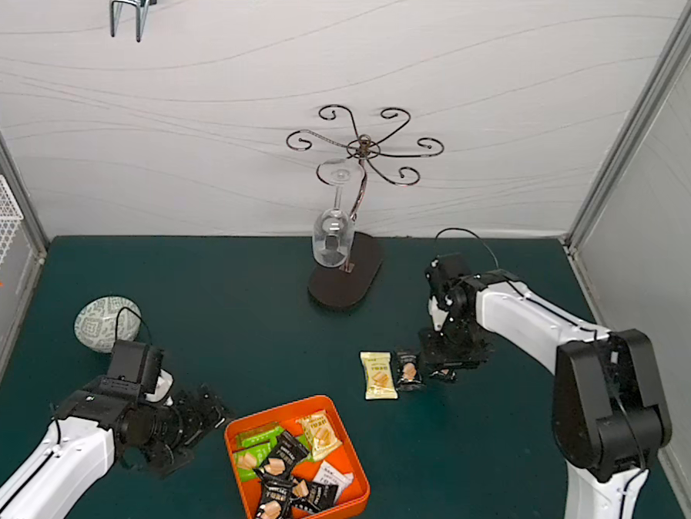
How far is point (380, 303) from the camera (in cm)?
114.1
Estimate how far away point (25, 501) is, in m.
0.483
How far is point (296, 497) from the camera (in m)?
0.845
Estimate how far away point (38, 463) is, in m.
0.521
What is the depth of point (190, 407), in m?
0.763
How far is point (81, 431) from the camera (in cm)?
56.5
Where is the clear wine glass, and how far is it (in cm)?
(334, 233), 96.6 cm
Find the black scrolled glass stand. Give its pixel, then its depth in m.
(340, 287), 1.153 m
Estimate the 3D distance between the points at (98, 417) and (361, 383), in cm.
52.9
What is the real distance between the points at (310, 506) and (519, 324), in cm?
41.2
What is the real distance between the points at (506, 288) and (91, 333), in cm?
73.6
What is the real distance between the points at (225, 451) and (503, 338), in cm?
45.1
